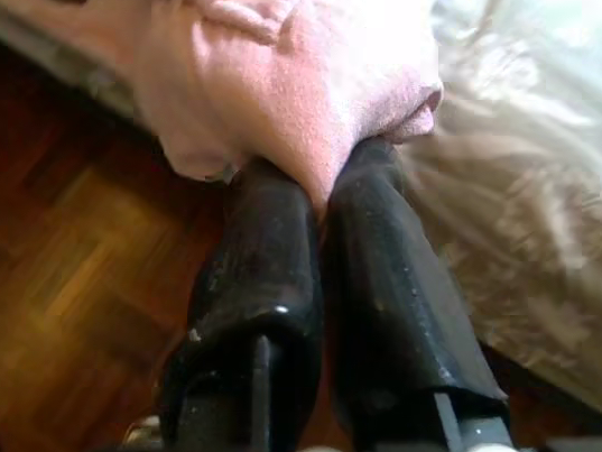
Input: Who's farther from the camera here, the pink blanket at 296,81 or the point at 488,274?
Output: point at 488,274
Input: Work out how far the point at 468,101 is from the camera's viewpoint. Answer in centimeters.
Output: 35.6
Input: What is the depth value of the point at 455,224 in centimeters?
Output: 37.9
Input: What is the distance between the camera and the point at 542,183 in centimeters?
Output: 35.9
